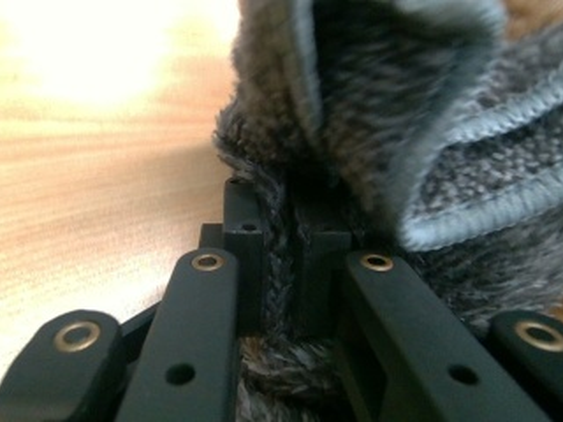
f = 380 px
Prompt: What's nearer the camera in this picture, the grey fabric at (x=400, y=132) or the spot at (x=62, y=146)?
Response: Pretty sure it's the grey fabric at (x=400, y=132).

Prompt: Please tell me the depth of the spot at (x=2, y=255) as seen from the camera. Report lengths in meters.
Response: Close to 0.122 m.

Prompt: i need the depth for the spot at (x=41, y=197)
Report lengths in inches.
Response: Around 5.4 in.

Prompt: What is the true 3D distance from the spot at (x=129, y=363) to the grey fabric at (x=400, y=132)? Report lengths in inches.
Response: I get 2.7 in.

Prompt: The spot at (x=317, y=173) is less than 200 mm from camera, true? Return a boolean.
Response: True

